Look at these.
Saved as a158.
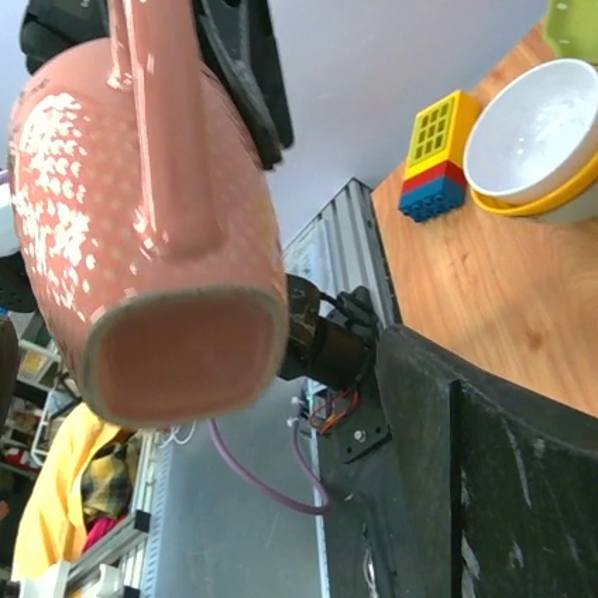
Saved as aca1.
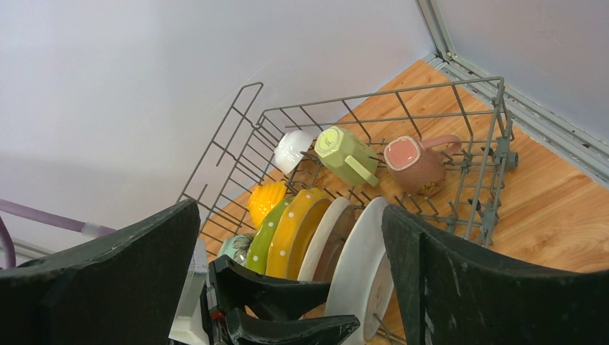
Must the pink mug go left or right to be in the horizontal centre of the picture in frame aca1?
left
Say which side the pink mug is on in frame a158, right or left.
left
